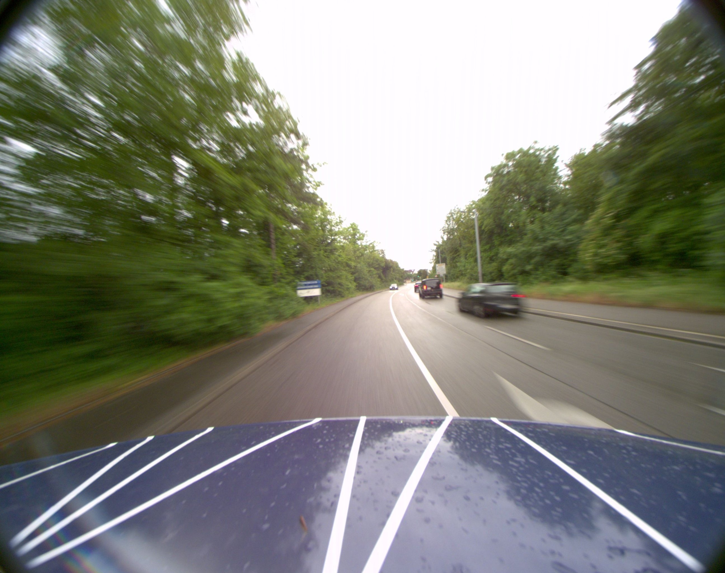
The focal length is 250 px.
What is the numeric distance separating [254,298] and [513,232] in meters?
33.3

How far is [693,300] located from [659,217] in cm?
748

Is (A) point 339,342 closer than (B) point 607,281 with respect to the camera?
Yes

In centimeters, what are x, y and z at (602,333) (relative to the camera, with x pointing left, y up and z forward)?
(-706, -131, 753)

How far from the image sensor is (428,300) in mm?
23543

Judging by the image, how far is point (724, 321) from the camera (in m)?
7.10

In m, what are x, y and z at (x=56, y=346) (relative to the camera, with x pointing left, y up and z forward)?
(4.87, -0.91, 4.03)

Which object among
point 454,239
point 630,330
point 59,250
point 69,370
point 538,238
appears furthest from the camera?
point 454,239

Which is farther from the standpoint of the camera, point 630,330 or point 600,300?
point 600,300

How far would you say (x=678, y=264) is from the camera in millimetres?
12544

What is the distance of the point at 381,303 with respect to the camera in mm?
22608

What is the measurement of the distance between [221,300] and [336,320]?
274 inches

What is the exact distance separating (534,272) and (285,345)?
70.6ft

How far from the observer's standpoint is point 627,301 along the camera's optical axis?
1009 cm

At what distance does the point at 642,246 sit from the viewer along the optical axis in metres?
13.2

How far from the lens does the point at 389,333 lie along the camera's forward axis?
350 inches

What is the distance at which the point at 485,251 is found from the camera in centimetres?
3398

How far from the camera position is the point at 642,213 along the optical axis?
13668 millimetres

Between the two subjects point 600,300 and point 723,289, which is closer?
point 723,289

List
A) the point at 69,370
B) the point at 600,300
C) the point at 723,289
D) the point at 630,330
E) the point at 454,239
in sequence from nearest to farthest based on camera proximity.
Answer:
the point at 69,370, the point at 630,330, the point at 723,289, the point at 600,300, the point at 454,239

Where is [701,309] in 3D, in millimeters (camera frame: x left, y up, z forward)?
(-10147, -618, 7643)

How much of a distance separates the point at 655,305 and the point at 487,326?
18.8 ft

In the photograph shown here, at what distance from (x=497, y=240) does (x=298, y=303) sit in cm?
2831
